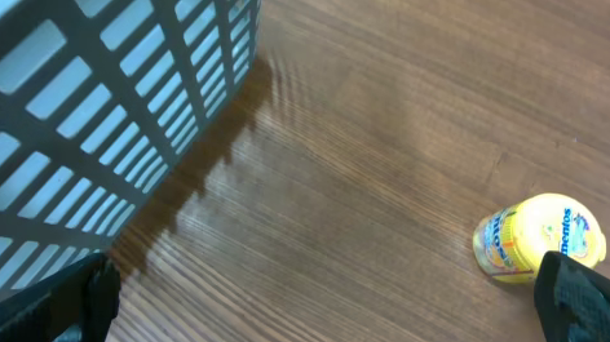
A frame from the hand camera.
Query: What horizontal-and-vertical displacement aligns the gripper with the grey basket @ (84, 50)? Answer in centimeters.
Result: 8.9 cm to the left, then 3.0 cm up.
Query: How far left/right must the TCP travel to sit in line with the yellow can @ (549, 223)? Answer in centimeters.
Result: 14.6 cm to the right.
Query: Find the distance between the grey basket @ (84, 50) and the camera. Answer in centimeters.
Result: 15.3 cm.
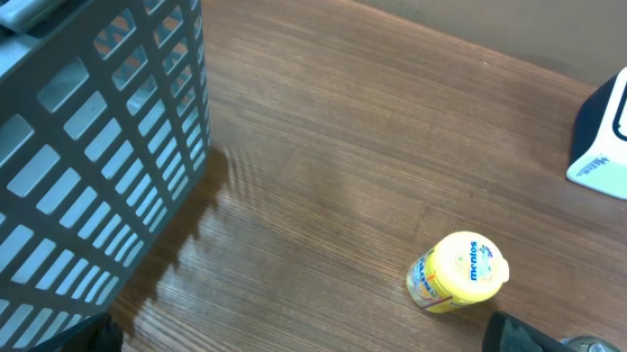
Query: What horizontal-and-vertical displacement aligns the gripper with the basket @ (75, 127)? Answer in centimeters.
Result: 11.2 cm to the left, then 2.7 cm up.
Query: How far left/right must the TCP travel to sit in line with the yellow can @ (457, 274)? Answer in centimeters.
Result: 12.2 cm to the right.
Query: Find the distance between the basket @ (75, 127) and the camera. Answer in centimeters.
Result: 18.0 cm.
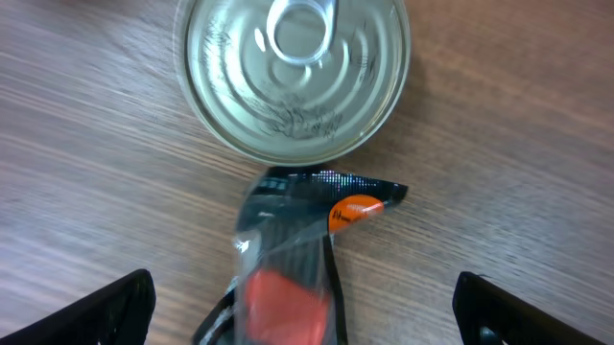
Query: What horizontal-and-vertical displacement aligns the gripper with the round tin @ (293, 65)? Answer in centimeters.
Result: 0.4 cm to the left, then 6.0 cm up.
Query: Find the distance between the round tin @ (293, 65) and the camera. Answer in centimeters.
Result: 10.5 cm.
